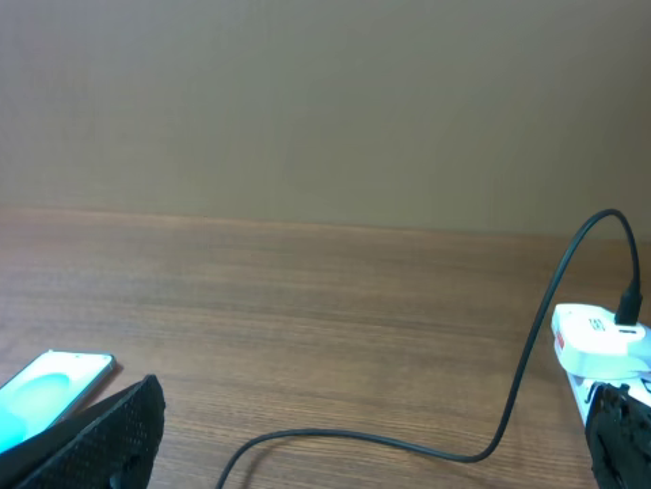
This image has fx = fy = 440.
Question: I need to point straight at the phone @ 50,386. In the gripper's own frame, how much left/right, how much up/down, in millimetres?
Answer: 256 mm to the left, then 172 mm down

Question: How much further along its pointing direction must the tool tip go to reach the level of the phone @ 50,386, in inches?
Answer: 7 in

